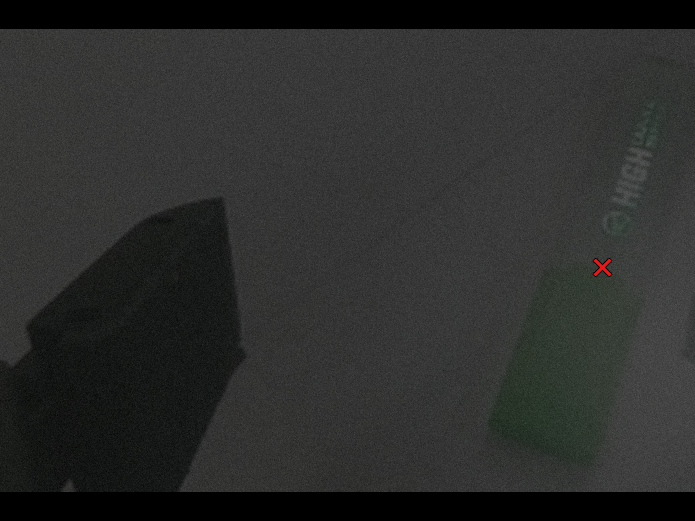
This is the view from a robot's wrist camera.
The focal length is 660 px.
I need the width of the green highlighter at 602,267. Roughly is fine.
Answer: 24mm
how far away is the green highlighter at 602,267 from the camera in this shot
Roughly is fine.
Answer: 157mm
